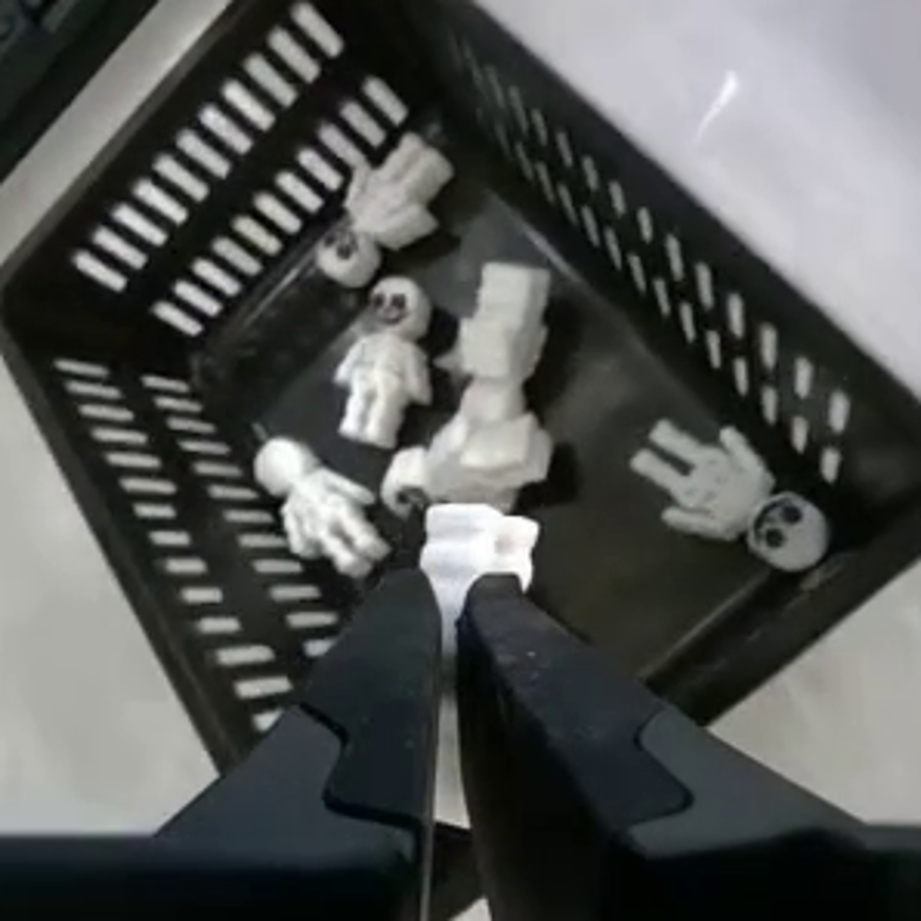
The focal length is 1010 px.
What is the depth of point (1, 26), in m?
0.280
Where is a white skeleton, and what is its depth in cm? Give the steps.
Pixel: (384, 369)
Endpoints: (383, 282), (383, 446)
Apparent size = 446 - 282 = 164 px
Actual size ≈ 3.5 cm
Depth = focal length * actual size / apparent size = 1010 * 3.5 / 164 = 21.6 cm
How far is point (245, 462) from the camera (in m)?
0.228
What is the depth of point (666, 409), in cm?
18.8
